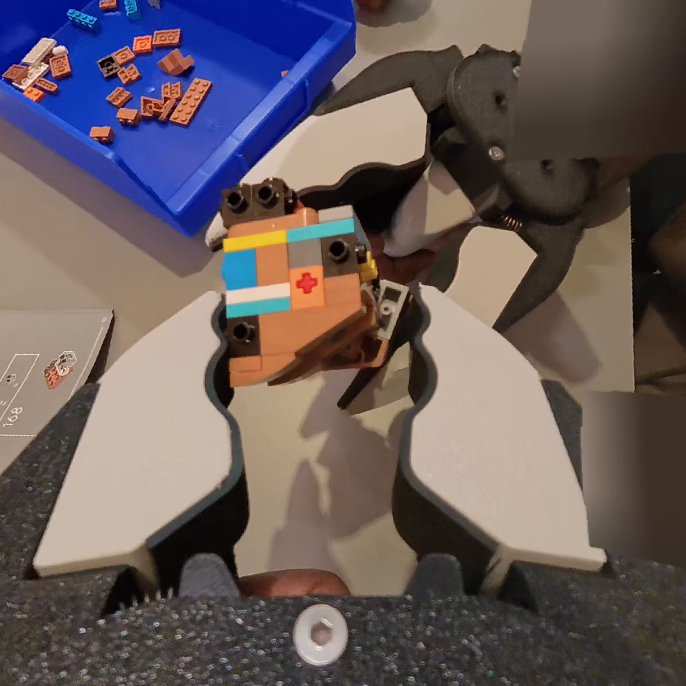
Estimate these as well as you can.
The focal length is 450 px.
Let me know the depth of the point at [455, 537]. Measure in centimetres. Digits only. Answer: 6.9
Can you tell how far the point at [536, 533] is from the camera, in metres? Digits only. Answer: 0.066
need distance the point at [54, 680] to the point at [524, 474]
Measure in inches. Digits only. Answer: 2.6
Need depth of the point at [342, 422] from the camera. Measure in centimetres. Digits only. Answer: 28.4
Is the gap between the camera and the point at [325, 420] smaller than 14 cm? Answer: No.
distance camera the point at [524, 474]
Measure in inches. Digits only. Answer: 2.9
